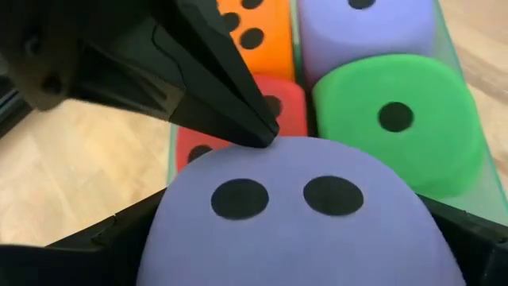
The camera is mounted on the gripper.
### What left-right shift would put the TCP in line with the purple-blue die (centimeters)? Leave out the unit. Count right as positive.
0.1

